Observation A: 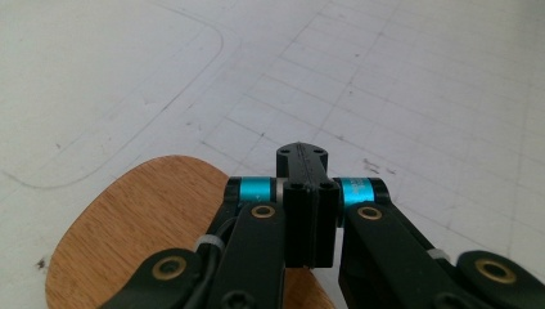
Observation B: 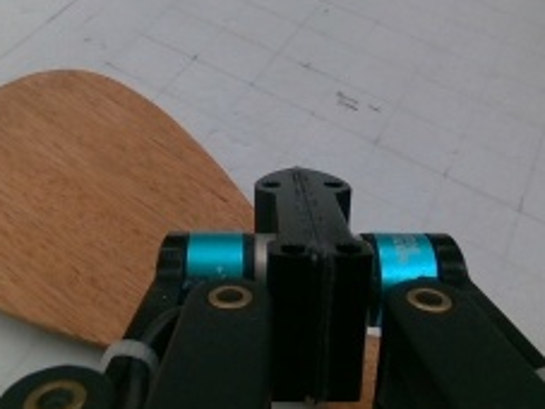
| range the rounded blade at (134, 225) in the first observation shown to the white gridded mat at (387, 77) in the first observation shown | 15.8 centimetres |
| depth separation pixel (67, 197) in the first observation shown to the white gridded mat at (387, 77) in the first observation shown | 4.5 centimetres |
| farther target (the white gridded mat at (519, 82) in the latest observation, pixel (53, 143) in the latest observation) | the white gridded mat at (519, 82) in the latest observation |
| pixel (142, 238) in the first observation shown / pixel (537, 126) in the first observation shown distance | 20.6 centimetres |
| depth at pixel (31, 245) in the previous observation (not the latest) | 11.4 centimetres |
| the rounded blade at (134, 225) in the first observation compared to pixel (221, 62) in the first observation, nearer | the rounded blade at (134, 225) in the first observation |
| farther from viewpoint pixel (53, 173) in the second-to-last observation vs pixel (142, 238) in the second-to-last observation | pixel (53, 173) in the second-to-last observation |
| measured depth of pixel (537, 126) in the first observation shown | 15.2 centimetres |
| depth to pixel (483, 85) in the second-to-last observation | 16.8 centimetres |
